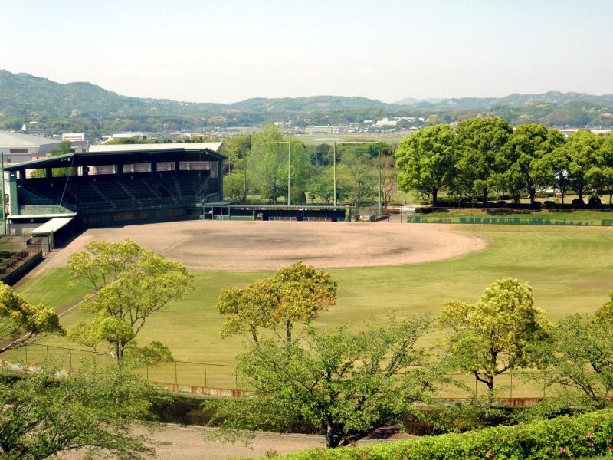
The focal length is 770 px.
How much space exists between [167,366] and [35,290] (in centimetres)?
2946

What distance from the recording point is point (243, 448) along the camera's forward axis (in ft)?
121

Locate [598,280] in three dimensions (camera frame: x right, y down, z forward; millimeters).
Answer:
(28855, 4954, 75688)

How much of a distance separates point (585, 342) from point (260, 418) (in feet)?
49.2

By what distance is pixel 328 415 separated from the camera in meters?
31.0

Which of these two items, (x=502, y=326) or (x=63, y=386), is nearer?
(x=63, y=386)

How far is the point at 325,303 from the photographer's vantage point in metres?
50.2

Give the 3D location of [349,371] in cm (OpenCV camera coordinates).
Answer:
(183, 596, 3234)

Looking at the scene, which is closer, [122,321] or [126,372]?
[126,372]

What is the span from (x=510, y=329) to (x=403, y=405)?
1186 centimetres

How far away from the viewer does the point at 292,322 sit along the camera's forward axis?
47.8 m

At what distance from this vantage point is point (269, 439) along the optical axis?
37812mm

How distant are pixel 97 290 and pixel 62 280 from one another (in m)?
32.8

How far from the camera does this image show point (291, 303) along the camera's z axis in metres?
48.0

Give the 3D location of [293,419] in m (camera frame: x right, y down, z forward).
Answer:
(-0.53, 7.91, 31.98)

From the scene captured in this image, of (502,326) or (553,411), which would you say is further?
(502,326)

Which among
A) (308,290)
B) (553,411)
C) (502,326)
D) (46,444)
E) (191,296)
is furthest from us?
(191,296)

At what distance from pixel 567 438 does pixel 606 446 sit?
4.86 ft

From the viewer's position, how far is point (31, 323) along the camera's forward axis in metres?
43.4

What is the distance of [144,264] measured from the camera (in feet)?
160

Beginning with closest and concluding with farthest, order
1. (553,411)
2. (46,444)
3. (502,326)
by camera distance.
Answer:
(46,444) < (553,411) < (502,326)

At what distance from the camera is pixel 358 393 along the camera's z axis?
3116 centimetres

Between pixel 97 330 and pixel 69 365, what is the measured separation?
8.17 m
